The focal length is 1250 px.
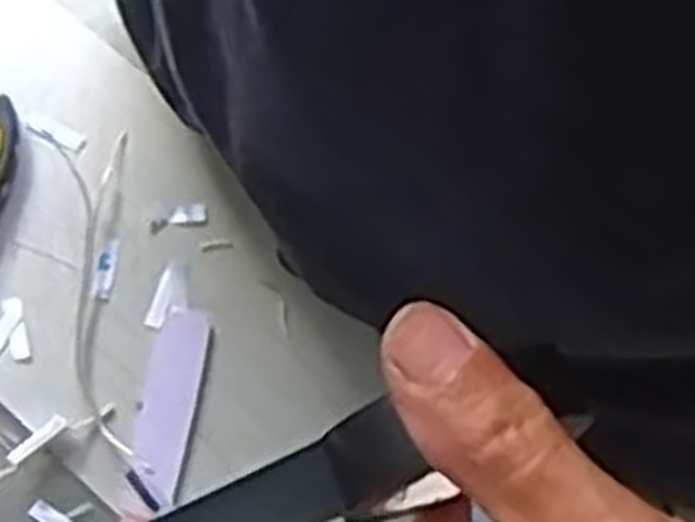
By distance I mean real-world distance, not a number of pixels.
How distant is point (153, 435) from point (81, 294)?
6.5 cm

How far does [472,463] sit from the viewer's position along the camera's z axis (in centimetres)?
24.3

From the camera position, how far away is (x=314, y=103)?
33.5 centimetres

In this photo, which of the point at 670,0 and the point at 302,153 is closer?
the point at 670,0

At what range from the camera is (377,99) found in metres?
0.315

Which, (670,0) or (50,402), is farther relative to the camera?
(50,402)

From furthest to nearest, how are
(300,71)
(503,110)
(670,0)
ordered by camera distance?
1. (300,71)
2. (503,110)
3. (670,0)

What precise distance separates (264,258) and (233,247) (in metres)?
0.014

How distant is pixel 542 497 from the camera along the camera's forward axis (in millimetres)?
238

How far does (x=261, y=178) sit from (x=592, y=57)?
13.6 cm

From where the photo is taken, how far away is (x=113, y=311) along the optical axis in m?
0.500

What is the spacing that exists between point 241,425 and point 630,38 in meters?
0.260

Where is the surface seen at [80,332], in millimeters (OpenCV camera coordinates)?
(-107, 29, 497)

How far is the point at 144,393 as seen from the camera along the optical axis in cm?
49.1

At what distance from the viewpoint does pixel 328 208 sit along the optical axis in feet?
1.177

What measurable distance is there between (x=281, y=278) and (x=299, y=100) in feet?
0.562

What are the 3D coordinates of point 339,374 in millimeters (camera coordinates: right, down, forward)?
(-3, 44, 487)

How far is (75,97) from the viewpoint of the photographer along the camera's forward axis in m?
0.525

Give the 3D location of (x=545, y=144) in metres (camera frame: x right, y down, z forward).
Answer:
(0.047, -0.028, 0.300)

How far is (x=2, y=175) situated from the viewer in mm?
507

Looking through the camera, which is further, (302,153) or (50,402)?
(50,402)

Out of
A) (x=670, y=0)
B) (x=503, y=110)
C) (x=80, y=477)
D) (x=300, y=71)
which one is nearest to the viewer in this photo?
(x=670, y=0)
